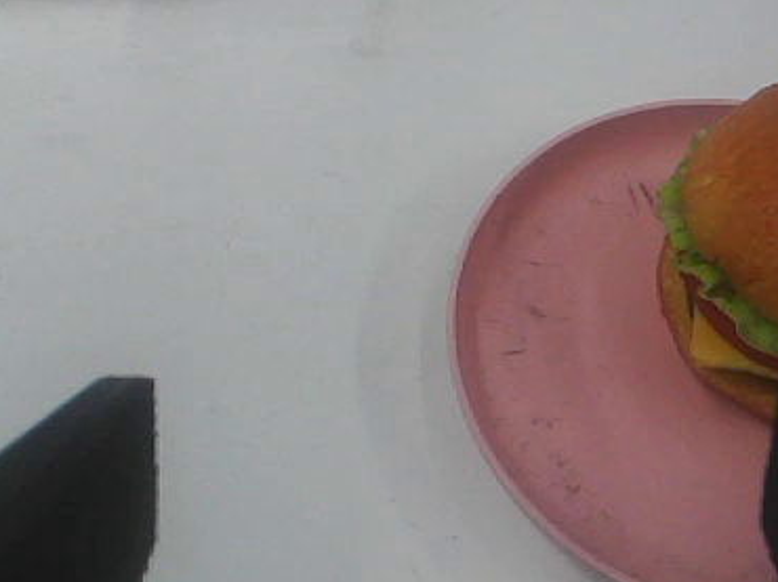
The arm's lateral step to align the jaws with the round pink plate @ (556, 345) is 4.0 centimeters right.
In the gripper's forward direction, the gap from the tips to the round pink plate @ (556, 345) measures 24.0 centimeters.
